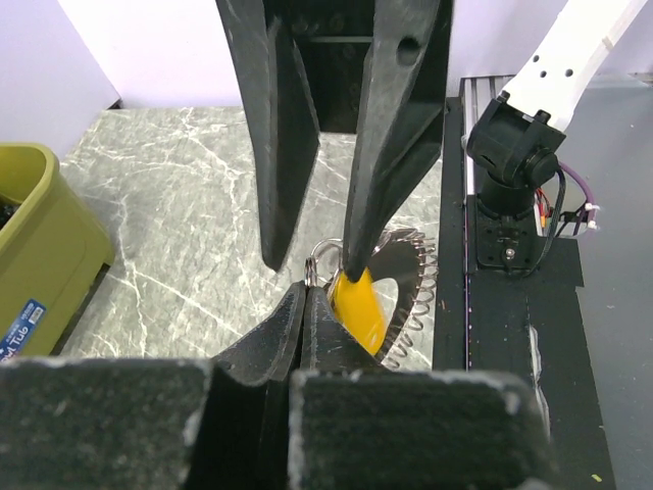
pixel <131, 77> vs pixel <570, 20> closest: Pixel <570, 20>.
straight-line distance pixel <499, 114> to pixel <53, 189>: 50.4 centimetres.
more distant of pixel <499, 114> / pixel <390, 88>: Pixel <499, 114>.
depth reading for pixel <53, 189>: 45.9 centimetres.
